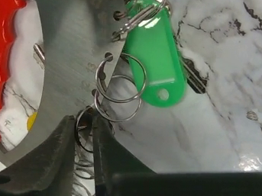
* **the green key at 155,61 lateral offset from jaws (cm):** right: 3.2
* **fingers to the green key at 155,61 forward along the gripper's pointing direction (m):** 0.009
